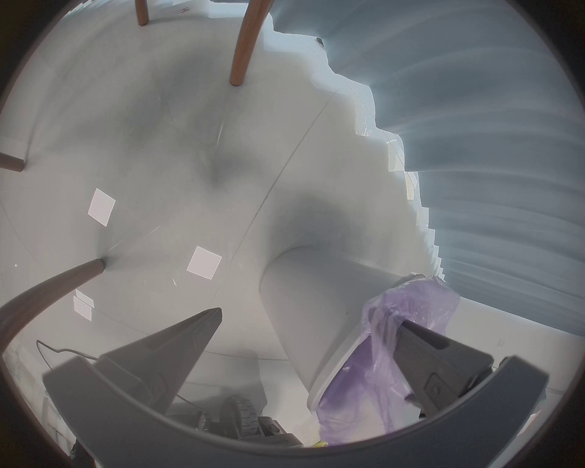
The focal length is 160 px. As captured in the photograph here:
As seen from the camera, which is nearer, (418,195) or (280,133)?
(280,133)

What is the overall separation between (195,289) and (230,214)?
0.533ft

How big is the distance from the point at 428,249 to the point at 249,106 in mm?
1093

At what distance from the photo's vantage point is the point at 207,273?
0.900 ft

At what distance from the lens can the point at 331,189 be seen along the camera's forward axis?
0.369 metres

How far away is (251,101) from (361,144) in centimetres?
31.2

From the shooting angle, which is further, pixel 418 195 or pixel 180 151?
pixel 418 195

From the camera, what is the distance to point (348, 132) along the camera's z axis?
36.8cm

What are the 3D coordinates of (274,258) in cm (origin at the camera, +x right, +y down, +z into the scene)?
(-4.0, 5.1, 33.0)

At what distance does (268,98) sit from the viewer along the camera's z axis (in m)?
0.263

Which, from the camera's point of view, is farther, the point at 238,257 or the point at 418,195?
the point at 418,195

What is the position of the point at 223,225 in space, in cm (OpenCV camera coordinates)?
(-12.7, -1.7, 27.5)

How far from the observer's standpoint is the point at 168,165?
0.211 meters

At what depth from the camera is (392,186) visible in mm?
488

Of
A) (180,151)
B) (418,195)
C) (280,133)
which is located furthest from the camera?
(418,195)

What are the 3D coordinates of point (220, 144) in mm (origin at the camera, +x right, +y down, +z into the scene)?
(-130, -163, 245)

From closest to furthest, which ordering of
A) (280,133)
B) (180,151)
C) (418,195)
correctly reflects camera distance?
(180,151) < (280,133) < (418,195)

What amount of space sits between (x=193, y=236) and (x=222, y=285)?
0.363ft

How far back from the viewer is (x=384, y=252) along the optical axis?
1.692 ft

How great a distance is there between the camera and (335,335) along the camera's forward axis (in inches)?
5.02

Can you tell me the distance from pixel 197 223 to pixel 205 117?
7.71 inches

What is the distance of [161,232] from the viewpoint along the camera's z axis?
225 millimetres

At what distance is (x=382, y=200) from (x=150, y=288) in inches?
25.35
